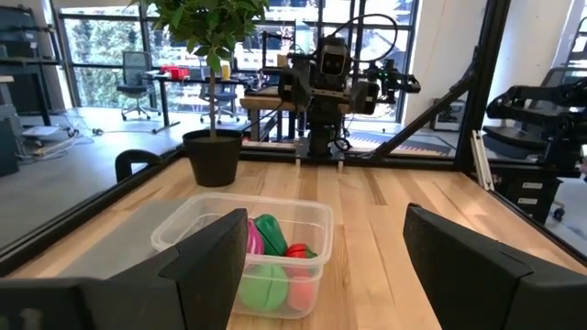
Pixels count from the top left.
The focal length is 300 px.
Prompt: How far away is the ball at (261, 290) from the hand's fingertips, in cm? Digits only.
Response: 19.8

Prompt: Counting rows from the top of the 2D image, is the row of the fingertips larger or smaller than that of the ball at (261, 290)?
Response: smaller

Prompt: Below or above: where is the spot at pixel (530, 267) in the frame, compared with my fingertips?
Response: below

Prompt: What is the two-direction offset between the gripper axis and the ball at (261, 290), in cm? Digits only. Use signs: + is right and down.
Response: -4.3, 14.6

